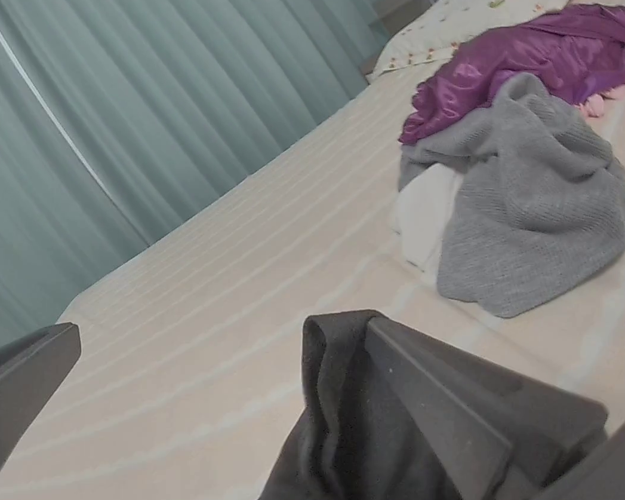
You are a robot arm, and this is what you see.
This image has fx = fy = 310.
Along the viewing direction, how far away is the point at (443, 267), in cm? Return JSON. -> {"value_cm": 27.3}
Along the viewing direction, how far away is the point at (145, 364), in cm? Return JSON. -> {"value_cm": 42.2}
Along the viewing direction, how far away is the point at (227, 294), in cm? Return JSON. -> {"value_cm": 47.9}
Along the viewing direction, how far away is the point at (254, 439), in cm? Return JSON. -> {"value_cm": 25.5}
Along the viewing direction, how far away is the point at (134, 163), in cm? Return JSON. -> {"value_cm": 118.0}
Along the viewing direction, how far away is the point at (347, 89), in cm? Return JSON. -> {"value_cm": 137.5}
